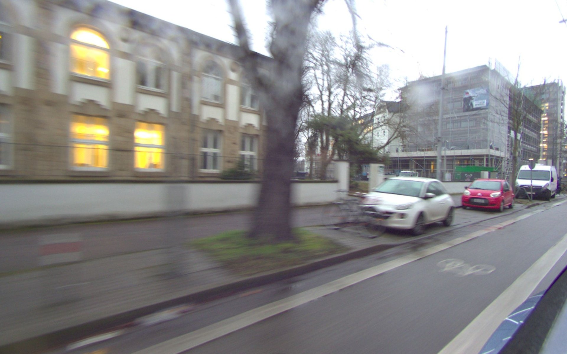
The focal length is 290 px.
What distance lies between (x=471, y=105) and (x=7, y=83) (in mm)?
62627

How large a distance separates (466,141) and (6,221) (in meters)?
64.8

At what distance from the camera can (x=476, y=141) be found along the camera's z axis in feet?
172

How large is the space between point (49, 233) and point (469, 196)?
52.2 ft

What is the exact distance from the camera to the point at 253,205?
5.46 metres

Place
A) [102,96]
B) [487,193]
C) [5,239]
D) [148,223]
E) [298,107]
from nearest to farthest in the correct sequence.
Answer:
[298,107]
[5,239]
[148,223]
[102,96]
[487,193]

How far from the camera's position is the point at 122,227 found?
6791 mm

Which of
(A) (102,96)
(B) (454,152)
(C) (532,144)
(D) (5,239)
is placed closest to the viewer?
(D) (5,239)

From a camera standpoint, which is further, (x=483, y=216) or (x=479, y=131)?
(x=479, y=131)

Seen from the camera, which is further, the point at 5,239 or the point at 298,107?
the point at 5,239

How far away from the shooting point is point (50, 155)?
11.2m

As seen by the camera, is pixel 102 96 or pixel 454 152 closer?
pixel 102 96

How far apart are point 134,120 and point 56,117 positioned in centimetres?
278

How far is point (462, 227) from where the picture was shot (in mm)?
9054

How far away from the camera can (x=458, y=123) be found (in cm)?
5499

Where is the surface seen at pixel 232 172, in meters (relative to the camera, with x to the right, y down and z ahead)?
(-1.55, -0.04, 9.73)

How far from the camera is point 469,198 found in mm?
13864

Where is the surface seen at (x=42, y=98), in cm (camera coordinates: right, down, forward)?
(-892, -273, 1104)

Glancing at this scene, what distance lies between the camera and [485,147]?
1918 inches

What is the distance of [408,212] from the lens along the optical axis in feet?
24.1

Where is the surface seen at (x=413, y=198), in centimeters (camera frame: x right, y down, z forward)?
(351, 64, 768)

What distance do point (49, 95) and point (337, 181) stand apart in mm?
11865

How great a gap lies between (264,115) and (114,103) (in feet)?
33.4
